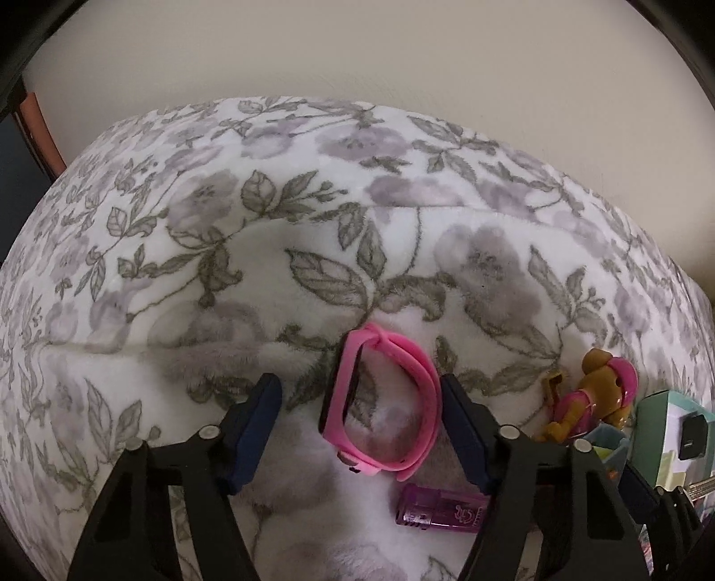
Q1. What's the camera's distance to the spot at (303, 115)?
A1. 0.227 meters.

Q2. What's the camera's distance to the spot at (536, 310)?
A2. 0.140 meters.

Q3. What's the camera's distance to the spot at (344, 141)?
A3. 0.203 meters.

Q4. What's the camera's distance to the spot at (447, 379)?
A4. 0.107 meters.

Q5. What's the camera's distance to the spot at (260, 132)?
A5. 0.214 meters.

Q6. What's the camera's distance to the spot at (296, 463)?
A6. 0.106 meters.

